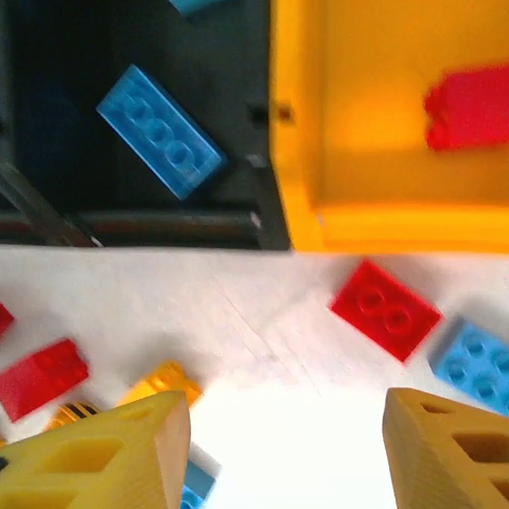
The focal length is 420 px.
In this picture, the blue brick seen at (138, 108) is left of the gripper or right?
left
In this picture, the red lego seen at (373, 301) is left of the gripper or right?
right
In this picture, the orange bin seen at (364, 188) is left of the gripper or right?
right
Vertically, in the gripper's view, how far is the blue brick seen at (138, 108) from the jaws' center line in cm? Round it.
5 centimetres up
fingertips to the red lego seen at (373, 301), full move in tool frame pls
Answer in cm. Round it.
5 centimetres right, 4 centimetres down, 11 centimetres forward
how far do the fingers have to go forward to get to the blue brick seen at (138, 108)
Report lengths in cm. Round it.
16 centimetres
